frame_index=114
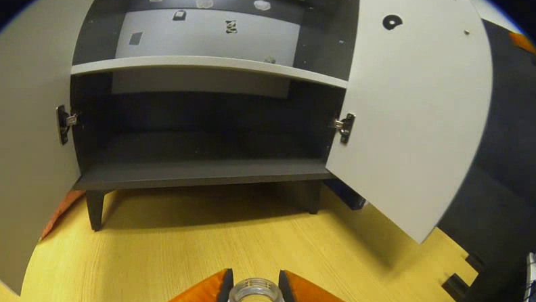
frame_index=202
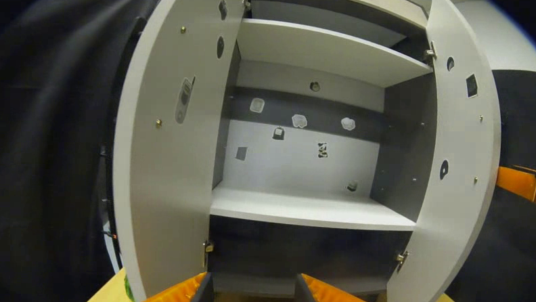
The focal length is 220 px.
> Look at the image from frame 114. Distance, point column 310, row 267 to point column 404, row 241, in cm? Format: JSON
{"result_cm": 25.3}
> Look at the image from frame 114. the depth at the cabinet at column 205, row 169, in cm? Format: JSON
{"result_cm": 31.1}
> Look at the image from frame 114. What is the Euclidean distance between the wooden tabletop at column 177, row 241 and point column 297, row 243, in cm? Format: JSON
{"result_cm": 20.5}
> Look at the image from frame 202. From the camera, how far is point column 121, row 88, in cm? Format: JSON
{"result_cm": 60.9}
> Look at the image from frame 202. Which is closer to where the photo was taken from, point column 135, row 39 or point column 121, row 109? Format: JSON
{"result": "point column 121, row 109"}
